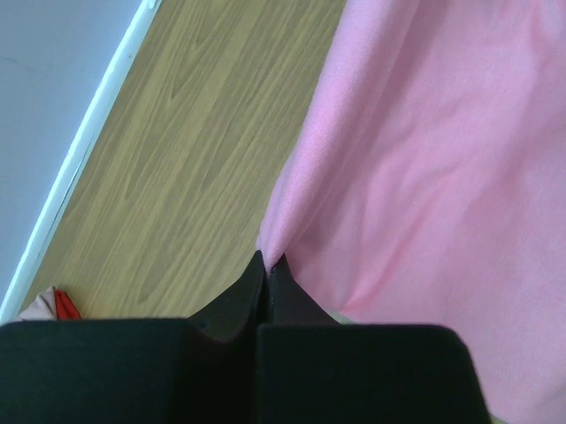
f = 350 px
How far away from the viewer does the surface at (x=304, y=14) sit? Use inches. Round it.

9 inches

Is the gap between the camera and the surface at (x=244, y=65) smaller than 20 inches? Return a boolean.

true

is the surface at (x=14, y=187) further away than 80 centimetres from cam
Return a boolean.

false

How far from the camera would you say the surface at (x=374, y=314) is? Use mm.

179 millimetres

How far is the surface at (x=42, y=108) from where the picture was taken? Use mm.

318 millimetres

